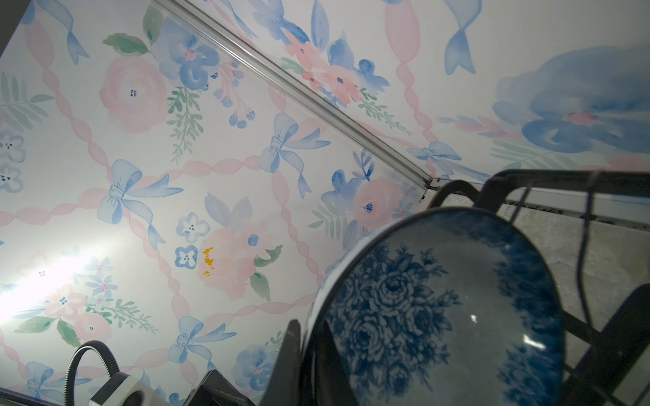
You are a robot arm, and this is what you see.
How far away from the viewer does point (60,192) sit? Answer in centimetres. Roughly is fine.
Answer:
49cm
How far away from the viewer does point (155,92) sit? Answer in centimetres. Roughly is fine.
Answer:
50cm
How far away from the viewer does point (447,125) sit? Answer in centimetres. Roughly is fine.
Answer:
36cm
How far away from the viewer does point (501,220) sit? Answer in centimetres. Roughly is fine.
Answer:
10cm
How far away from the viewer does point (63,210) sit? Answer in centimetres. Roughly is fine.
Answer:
50cm
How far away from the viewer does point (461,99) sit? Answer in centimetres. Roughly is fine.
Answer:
29cm
